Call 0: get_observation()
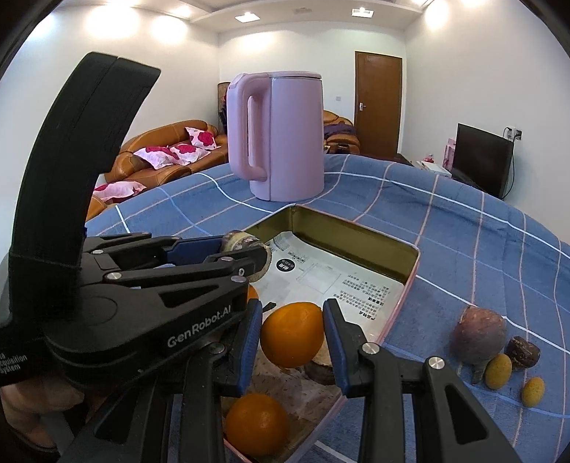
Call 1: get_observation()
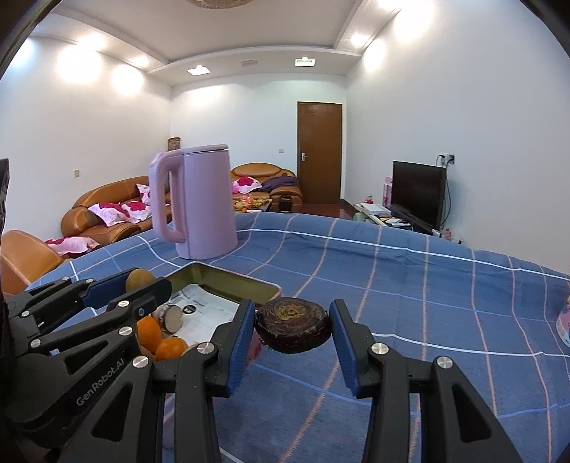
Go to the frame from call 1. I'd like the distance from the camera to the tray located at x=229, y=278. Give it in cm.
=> 27.6 centimetres
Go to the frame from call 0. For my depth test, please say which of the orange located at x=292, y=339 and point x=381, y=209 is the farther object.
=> Point x=381, y=209
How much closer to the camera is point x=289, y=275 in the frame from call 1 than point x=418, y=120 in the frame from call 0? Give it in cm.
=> 231.7 centimetres
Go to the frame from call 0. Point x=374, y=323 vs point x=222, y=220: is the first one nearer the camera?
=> Yes
